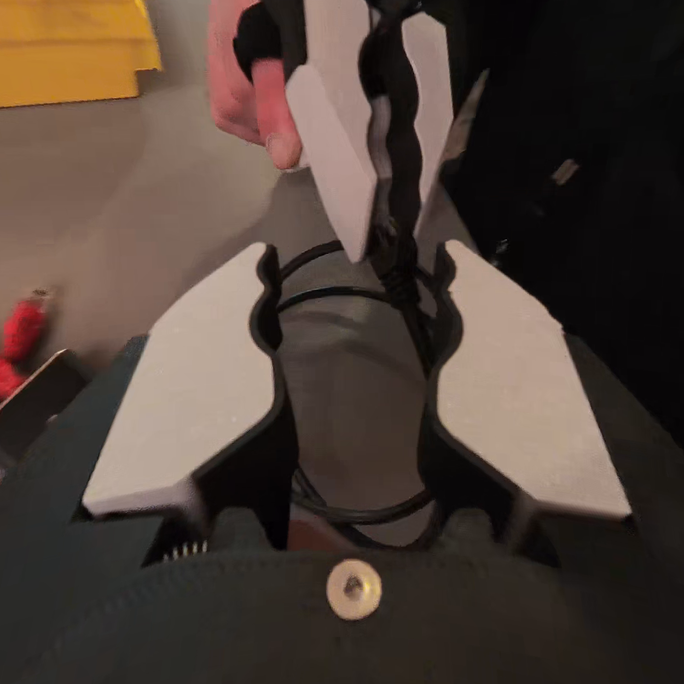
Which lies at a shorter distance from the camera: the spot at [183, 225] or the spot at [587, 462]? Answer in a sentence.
In the comparison between the spot at [183, 225] and the spot at [587, 462], the closer to the camera is the spot at [587, 462].
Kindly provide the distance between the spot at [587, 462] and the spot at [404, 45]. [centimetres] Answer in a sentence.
A string stretched from the spot at [587, 462] to the spot at [404, 45] would measure 15.2 cm.
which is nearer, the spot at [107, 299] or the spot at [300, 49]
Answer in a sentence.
Comparing the spot at [107, 299] and the spot at [300, 49], the smaller distance from the camera belongs to the spot at [300, 49].
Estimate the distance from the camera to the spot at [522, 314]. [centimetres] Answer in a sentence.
The camera sees the spot at [522, 314] at a depth of 9.5 cm.
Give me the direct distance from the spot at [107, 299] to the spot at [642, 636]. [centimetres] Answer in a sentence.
The vector from the spot at [107, 299] to the spot at [642, 636] has a length of 27.4 cm.
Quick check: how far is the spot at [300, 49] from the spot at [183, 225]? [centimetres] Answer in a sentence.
Going straight from the spot at [300, 49] to the spot at [183, 225] covers 18.1 cm.
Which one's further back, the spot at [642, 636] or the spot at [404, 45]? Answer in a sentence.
Of the spot at [642, 636] and the spot at [404, 45], the more distant from the viewpoint is the spot at [404, 45].
